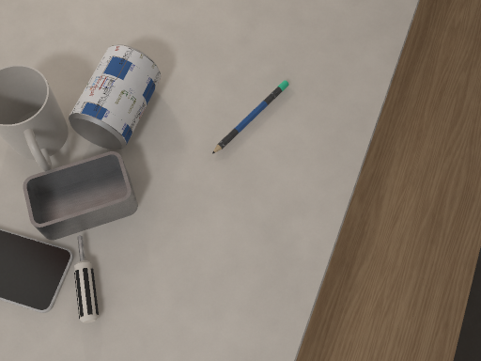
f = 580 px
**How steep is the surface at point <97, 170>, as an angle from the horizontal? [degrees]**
89°

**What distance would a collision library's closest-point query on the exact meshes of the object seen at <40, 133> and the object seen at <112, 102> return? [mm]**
11 mm

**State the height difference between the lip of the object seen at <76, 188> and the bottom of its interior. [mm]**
42 mm

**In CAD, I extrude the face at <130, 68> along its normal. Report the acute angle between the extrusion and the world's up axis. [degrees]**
21°

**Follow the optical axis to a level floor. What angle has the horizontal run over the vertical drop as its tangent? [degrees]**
23°

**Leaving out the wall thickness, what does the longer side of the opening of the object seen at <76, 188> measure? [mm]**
106 mm

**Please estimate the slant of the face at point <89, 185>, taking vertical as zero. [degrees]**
90°

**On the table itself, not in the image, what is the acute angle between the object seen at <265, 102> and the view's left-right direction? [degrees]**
47°

